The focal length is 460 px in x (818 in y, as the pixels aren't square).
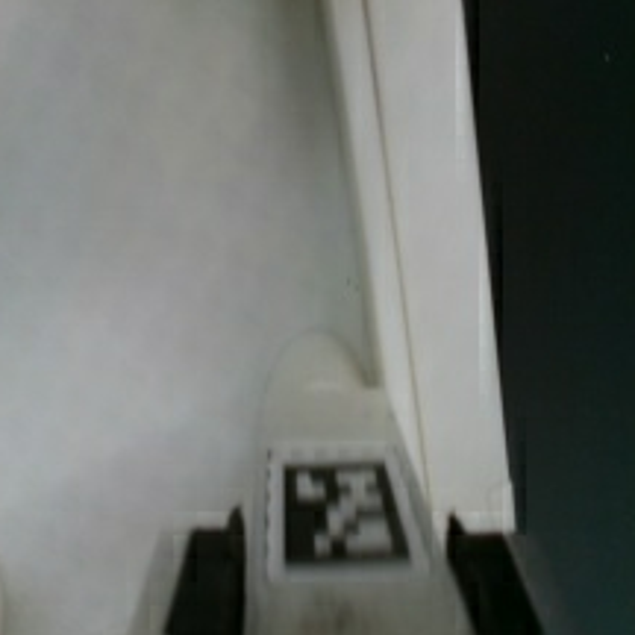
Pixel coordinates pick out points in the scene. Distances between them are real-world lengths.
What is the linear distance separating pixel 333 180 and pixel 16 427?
0.100 metres

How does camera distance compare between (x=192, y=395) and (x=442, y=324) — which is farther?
(x=192, y=395)

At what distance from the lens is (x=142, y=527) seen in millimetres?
143

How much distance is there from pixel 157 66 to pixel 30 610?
0.101 m

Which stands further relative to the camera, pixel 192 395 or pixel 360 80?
pixel 192 395

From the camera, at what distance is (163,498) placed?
0.142m

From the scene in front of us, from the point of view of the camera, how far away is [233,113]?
0.128 meters

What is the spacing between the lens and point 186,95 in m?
0.126

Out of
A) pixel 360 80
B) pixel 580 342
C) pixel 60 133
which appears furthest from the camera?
pixel 580 342

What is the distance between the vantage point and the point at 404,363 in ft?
0.370

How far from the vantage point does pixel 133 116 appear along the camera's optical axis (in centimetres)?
12.6

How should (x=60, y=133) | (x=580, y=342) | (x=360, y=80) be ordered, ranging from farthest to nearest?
(x=580, y=342) > (x=60, y=133) > (x=360, y=80)

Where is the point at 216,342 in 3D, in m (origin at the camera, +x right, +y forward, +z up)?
(-0.030, 0.136, -0.004)

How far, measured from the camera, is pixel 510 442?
0.148m

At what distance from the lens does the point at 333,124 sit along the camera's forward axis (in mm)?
130

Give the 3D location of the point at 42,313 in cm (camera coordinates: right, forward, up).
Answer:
(-7.7, 13.1, 0.1)

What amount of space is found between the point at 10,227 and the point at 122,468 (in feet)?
0.158

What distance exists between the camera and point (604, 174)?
5.44 inches

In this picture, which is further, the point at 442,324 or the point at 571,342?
the point at 571,342

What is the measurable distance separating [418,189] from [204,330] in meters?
0.066

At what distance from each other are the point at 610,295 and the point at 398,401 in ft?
0.256

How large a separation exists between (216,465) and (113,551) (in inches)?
1.37

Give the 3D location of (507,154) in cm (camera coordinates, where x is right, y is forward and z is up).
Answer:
(5.5, 13.5, 2.7)
